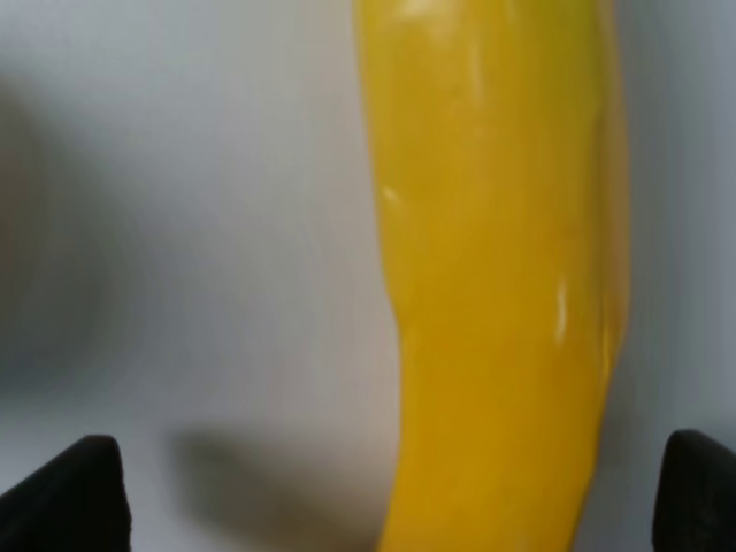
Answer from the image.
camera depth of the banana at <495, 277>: 0.106 m.
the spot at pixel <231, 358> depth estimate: 0.149 m.
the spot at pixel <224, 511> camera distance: 0.160 m.
